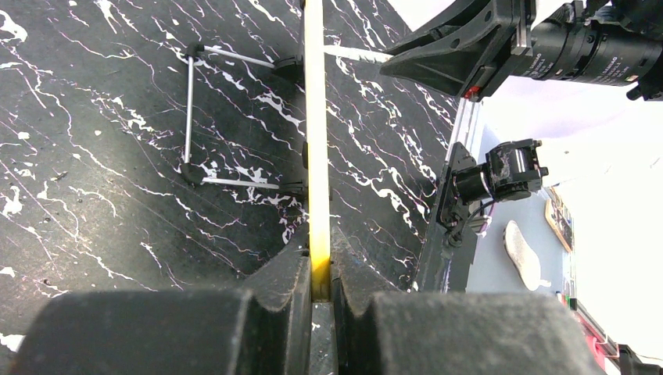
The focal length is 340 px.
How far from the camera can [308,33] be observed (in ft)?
0.40

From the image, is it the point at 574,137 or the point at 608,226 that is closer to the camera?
the point at 574,137

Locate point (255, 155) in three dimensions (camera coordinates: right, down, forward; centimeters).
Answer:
(-7.9, -4.0, 37.9)

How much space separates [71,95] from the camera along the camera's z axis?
281 mm

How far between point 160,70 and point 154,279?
0.665 ft

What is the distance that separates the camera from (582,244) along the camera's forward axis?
99.7 centimetres

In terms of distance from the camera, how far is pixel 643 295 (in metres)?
0.90

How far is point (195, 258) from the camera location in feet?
1.02

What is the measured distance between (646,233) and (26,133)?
51.46 inches

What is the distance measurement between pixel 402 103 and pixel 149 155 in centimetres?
42.6

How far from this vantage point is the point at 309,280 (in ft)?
0.30

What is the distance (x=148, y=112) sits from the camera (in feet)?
1.04

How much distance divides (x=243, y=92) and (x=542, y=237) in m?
0.80

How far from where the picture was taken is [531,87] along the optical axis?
2.402ft

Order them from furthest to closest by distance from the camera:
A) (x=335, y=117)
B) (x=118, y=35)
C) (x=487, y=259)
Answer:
(x=487, y=259) → (x=335, y=117) → (x=118, y=35)

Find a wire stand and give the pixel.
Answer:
(189, 117)

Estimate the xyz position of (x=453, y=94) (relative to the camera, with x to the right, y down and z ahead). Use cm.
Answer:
(12.4, -9.3, 32.4)
